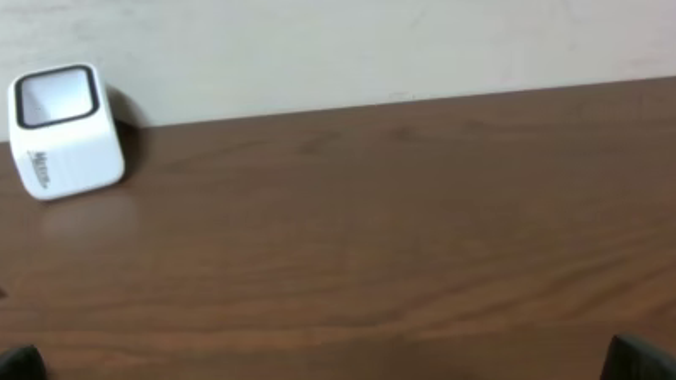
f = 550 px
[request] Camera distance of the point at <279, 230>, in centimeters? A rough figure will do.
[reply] 41 centimeters
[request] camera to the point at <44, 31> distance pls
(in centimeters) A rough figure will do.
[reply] 54 centimeters
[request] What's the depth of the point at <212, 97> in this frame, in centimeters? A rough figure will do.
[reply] 59 centimeters
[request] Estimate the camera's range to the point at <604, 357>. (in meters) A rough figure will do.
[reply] 0.29 meters
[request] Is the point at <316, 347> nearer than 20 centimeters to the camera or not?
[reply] no
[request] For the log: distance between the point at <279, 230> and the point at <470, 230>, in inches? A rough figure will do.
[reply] 5 inches
